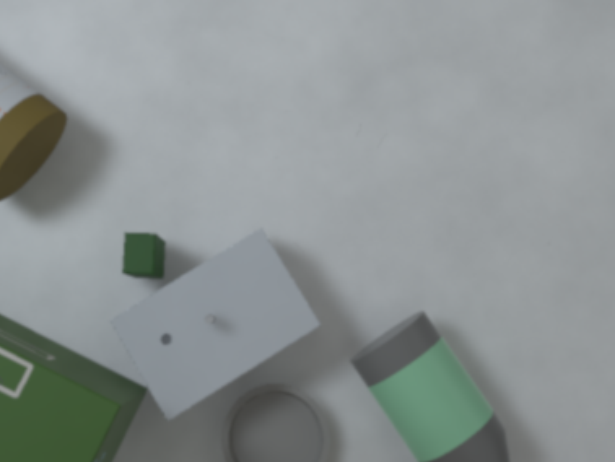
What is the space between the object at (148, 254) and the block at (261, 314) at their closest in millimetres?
7
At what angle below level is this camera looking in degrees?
84
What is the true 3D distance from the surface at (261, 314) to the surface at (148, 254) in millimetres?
62
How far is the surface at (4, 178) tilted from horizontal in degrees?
89
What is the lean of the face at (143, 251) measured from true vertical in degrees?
89
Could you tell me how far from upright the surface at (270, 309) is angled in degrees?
90
